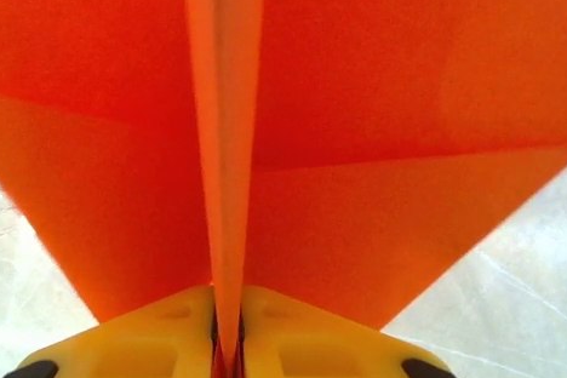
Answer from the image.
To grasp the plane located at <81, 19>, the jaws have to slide left.
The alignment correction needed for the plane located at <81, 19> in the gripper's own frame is 26 millimeters left and 53 millimeters up.
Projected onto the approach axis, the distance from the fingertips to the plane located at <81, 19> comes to 16 millimeters.
